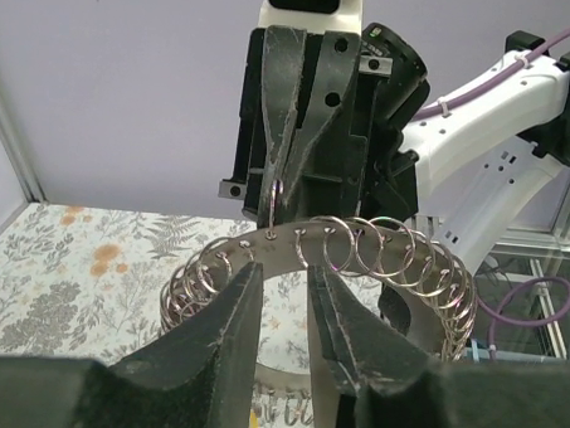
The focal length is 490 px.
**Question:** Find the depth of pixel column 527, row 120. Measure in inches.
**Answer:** That's 17.4 in.

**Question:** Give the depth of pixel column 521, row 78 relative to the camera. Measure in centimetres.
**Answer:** Maybe 42.9 cm.

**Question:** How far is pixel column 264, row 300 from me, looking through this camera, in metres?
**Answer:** 0.760 m, roughly.

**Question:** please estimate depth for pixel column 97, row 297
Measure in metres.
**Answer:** Maybe 0.778 m.

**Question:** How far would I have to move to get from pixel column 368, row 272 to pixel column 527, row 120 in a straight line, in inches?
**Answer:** It comes to 13.4 in.

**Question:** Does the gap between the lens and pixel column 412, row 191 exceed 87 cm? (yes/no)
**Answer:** no

